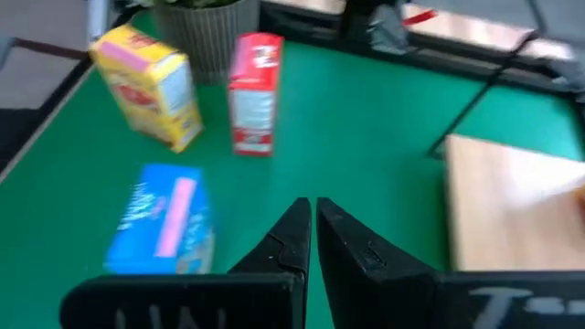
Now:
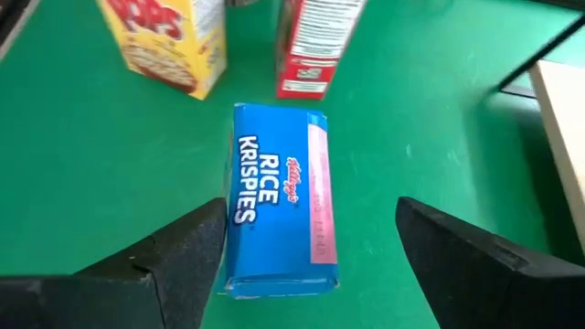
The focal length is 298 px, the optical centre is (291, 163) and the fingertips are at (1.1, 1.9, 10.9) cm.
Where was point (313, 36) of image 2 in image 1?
[248, 115]
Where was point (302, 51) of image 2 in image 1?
[242, 125]
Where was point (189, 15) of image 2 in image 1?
[163, 102]
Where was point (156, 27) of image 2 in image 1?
[145, 106]
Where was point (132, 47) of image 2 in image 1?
[133, 116]
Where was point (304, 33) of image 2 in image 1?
[241, 114]
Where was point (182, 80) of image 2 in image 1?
[165, 139]
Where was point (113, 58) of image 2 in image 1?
[122, 121]
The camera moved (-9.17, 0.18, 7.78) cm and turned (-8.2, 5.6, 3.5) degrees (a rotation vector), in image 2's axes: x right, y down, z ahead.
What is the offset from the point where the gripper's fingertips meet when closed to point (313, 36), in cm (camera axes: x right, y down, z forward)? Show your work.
In image 1: (248, 115)
Lens distortion: small
Corrected for the turn = (248, 115) rotated by (8.2, -5.6, -3.5) degrees = (211, 72)
Shift in x = 211 - 313 = -102 px
Pixels from centre = 211 - 291 = -80 px
Depth = (focal length * move right - pixels from centre * move ahead) / shift = (298 * (-9.17) - (-80) * 7.78) / (-102) = (-2732.66 - (-622.4)) / (-102) = -2110.26 / (-102) = 20.7 cm
Right of the camera = (x - centre x) * depth / focal length = (313 - 291) * 20.7 / 298 = 1.5 cm
Down from the camera = (y - centre y) * depth / focal length = (36 - 163) * 20.7 / 298 = -8.8 cm
Offset = (right, down, depth) - fingertips = (1.5, -8.8, 20.7) - (1.1, 1.9, 10.9) = (0.4, -10.7, 9.8) cm
Between the fingers? no
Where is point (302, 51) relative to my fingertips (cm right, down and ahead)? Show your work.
In image 1: (242, 125)
Lens distortion: small
Corrected for the turn = (242, 125) rotated by (8.2, -5.6, -3.5) degrees = (206, 83)
Shift in x = 206 - 302 = -96 px
Pixels from centre = 206 - 291 = -85 px
Depth = (focal length * move right - pixels from centre * move ahead) / shift = (298 * (-9.17) - (-85) * 7.78) / (-96) = (-2732.66 - (-661.3)) / (-96) = -2071.36 / (-96) = 21.6 cm
Right of the camera = (x - centre x) * depth / focal length = (302 - 291) * 21.6 / 298 = 0.8 cm
Down from the camera = (y - centre y) * depth / focal length = (51 - 163) * 21.6 / 298 = -8.1 cm
Offset = (right, down, depth) - fingertips = (0.8, -8.1, 21.6) - (1.1, 1.9, 10.9) = (-0.3, -10.0, 10.7) cm
Between the fingers? no
